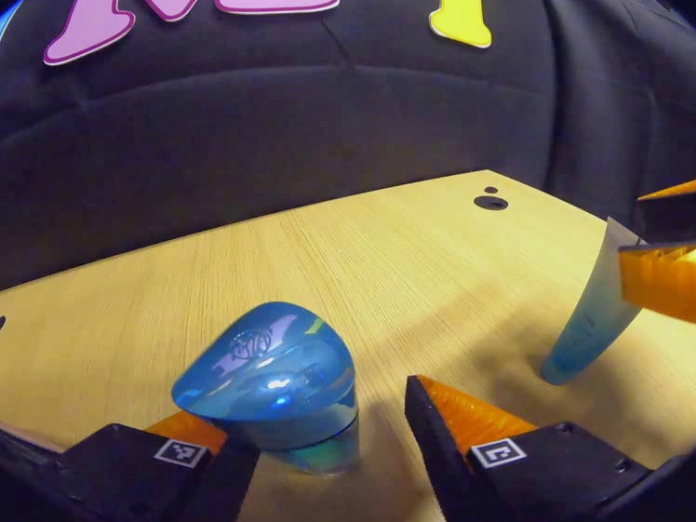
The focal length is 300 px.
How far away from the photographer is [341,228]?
36.8 cm

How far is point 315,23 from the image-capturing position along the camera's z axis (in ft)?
0.80

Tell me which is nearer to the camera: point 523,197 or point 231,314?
point 231,314

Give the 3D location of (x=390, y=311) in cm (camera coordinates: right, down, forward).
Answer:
(3.6, 4.9, 24.8)

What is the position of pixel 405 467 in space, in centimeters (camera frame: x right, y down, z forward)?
(3.4, 13.9, 13.3)

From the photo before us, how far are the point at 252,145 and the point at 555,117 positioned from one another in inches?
24.42

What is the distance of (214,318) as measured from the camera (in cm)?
25.1

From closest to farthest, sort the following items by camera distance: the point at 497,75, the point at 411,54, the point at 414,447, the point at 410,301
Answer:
1. the point at 414,447
2. the point at 410,301
3. the point at 411,54
4. the point at 497,75

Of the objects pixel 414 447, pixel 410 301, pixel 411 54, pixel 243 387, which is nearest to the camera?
pixel 243 387

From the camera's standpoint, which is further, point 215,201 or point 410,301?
point 215,201

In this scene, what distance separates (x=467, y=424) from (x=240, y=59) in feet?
1.32

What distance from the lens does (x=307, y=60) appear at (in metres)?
0.28

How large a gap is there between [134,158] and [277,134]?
18.9 cm

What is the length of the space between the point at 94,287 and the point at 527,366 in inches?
19.36

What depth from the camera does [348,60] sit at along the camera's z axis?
29.3 centimetres

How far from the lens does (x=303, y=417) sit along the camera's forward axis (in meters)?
0.07

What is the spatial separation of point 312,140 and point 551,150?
0.54 m

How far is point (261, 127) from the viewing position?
1.054 ft

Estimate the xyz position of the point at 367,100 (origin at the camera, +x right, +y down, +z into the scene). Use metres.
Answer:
(0.027, -0.241, 0.341)

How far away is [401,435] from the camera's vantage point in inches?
6.02

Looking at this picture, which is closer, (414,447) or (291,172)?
(414,447)

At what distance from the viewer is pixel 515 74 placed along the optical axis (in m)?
0.37

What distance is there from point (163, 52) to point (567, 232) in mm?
565
